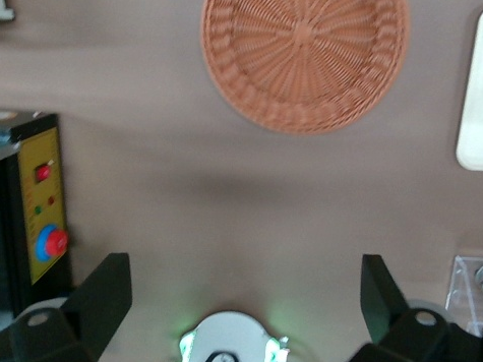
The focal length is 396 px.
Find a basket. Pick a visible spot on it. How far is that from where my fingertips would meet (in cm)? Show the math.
Where the fingertips would meet: pixel (248, 260), depth ≈ 16.3 cm
Basket: pixel (305, 26), depth ≈ 59.2 cm
Forward = object depth - fingertip depth = 59.2 - 16.3 = 42.9 cm
Right of the fingertips ≈ 5.3 cm
Down from the fingertips ≈ -21.5 cm
Total distance = √(forward² + right² + down²) = √(42.9² + 5.3² + (-21.5)²) = 48.3 cm
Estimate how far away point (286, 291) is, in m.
0.728
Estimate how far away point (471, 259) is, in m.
0.696
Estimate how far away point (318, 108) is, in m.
0.611
